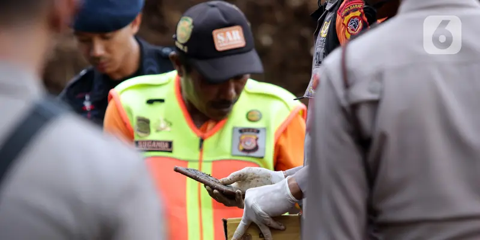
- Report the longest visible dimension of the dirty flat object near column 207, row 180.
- 0.15 m.
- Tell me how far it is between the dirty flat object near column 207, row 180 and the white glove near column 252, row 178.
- 0.12 m.
